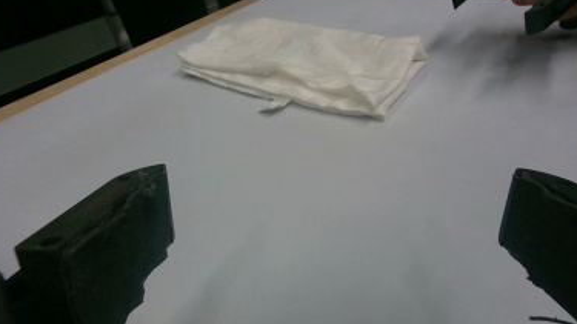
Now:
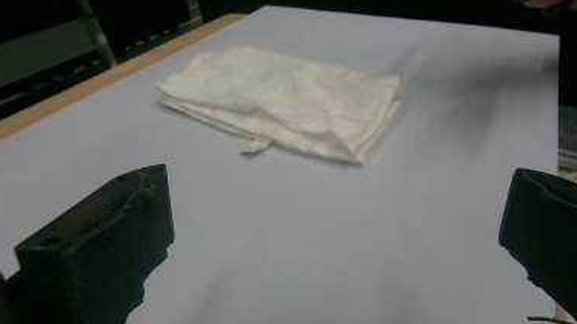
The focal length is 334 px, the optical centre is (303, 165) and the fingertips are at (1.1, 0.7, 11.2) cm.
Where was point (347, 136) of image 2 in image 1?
[368, 90]
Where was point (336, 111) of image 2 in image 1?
[356, 71]
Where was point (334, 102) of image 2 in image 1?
[354, 63]
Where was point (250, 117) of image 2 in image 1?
[269, 79]
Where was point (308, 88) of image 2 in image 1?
[327, 51]
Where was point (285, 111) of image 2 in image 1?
[304, 72]
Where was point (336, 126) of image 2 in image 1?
[356, 83]
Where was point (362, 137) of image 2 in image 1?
[383, 91]
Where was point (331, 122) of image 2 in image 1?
[351, 80]
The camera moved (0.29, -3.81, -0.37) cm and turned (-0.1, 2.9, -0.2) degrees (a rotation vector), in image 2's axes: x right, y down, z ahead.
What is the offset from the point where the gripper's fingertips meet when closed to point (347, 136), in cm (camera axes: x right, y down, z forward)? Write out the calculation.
Same point in image 1: (368, 90)
Lens distortion: small
Corrected for the turn = (368, 90) rotated by (0.1, -2.9, 0.2) degrees = (351, 90)
Disparity in y = 90 - 136 = -46 px
Pixels from centre = 90 - 165 = -75 px
Depth = (focal length * move down - pixels from centre * move ahead) / disparity = (334 * (-3.81) - (-75) * (-0.37)) / (-46) = (-1272.54 - 27.75) / (-46) = -1300.29 / (-46) = 28.3 cm
Right of the camera = (x - centre x) * depth / focal length = (347 - 303) * 28.3 / 334 = 3.7 cm
Down from the camera = (y - centre y) * depth / focal length = (136 - 165) * 28.3 / 334 = -2.5 cm
From the fingertips = (right, down, depth) - fingertips = (3.7, -2.5, 28.3) - (1.1, 0.7, 11.2) = (2.6, -3.2, 17.1) cm
Between the fingers? no
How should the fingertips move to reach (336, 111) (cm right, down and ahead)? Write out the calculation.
Same point in image 1: (356, 71)
Lens distortion: small
Corrected for the turn = (356, 71) rotated by (0.1, -2.9, 0.2) degrees = (339, 71)
Disparity in y = 71 - 111 = -40 px
Pixels from centre = 71 - 165 = -94 px
Depth = (focal length * move down - pixels from centre * move ahead) / disparity = (334 * (-3.81) - (-94) * (-0.37)) / (-40) = (-1272.54 - 34.78) / (-40) = -1307.32 / (-40) = 32.7 cm
Right of the camera = (x - centre x) * depth / focal length = (336 - 303) * 32.7 / 334 = 3.2 cm
Down from the camera = (y - centre y) * depth / focal length = (111 - 165) * 32.7 / 334 = -5.3 cm
From the fingertips = (right, down, depth) - fingertips = (3.2, -5.3, 32.7) - (1.1, 0.7, 11.2) = (2.1, -6.0, 21.5) cm
Between the fingers? no
